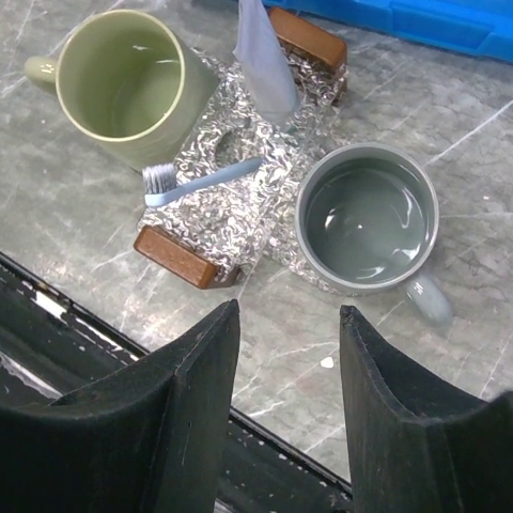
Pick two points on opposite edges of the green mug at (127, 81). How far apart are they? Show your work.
Physical span: about 10.2 cm
Edge pixels: (75, 29), (184, 139)
Span in pixels = sqrt((184 - 75)^2 + (139 - 29)^2) = 155 px
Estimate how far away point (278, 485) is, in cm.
37.2
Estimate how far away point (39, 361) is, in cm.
39.6
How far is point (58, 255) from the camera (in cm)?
40.1
